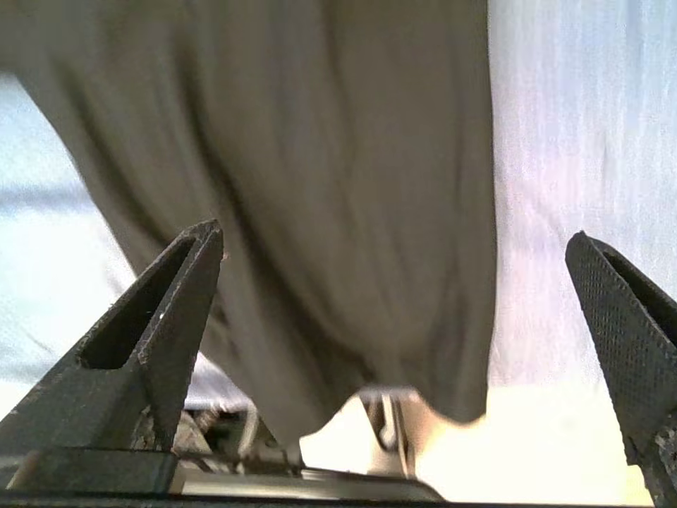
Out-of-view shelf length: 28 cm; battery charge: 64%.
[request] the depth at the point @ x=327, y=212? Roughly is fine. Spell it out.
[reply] twenty centimetres
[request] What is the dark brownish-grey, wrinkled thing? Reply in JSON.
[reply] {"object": "cloth"}
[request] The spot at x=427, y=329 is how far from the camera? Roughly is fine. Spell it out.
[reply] twenty-three centimetres
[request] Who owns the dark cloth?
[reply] Can't tell from the photo.
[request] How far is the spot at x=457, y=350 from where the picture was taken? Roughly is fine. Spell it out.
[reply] twenty-three centimetres
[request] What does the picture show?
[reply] Black gripper fingers are in front of a dark brownish-grey cloth lying over a pale, whitish surface.
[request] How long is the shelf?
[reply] 28 cm
